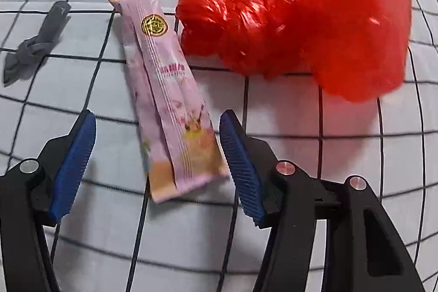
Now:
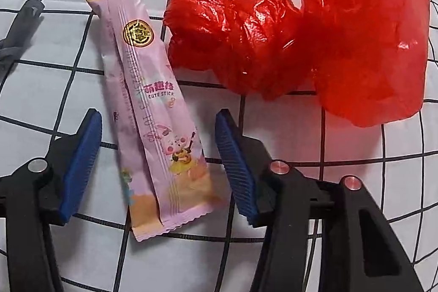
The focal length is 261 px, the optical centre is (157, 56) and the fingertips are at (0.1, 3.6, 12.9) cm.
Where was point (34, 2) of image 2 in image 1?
[62, 3]
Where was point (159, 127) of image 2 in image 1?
[173, 102]
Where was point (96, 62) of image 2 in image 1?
[119, 53]
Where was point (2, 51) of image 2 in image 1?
[35, 46]
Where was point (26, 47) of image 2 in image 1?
[56, 43]
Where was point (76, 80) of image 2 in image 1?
[101, 68]
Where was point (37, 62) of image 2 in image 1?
[66, 55]
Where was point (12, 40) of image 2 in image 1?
[44, 36]
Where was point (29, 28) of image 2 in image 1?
[58, 26]
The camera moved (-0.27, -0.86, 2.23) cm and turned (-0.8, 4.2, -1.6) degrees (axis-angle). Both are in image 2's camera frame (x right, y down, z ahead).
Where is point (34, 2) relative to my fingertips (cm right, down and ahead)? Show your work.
Match in image 1: (62, 3)
Lens distortion: too large to triangulate
Depth ≈ 15.4 cm
Right of the camera ≈ -8.0 cm
Down from the camera ≈ -3.6 cm
Offset = (right, down, depth) − fingertips = (-8.0, -3.6, 15.4) − (0.1, 3.6, 12.9) = (-8.1, -7.2, 2.5) cm
Between the fingers? no
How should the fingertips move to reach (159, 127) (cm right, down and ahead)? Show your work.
Match in image 1: (173, 102)
Lens distortion: small
With the camera's turn undone = (173, 102) rotated by (0.8, -4.2, 1.6) degrees = (153, 98)
Shift in y = 98 − 127 = -29 px
Pixels from centre = 98 − 56 = 42 px
Depth = (focal length × move down − pixels from centre × move ahead) ÷ shift = (261 × (-0.86) − 42 × 2.23) ÷ (-29) = (-224.46 − 93.66) ÷ (-29) = -318.12 ÷ (-29) = 11.0 cm
Right of the camera = (x − centre x) × depth ÷ focal length = (159 − 157) × 11.0 ÷ 261 = 0.1 cm
Down from the camera = (y − centre y) × depth ÷ focal length = (127 − 56) × 11.0 ÷ 261 = 3.0 cm
Offset = (right, down, depth) − fingertips = (0.1, 3.0, 11.0) − (0.1, 3.6, 12.9) = (0.0, -0.6, -1.9) cm
Between the fingers? maybe
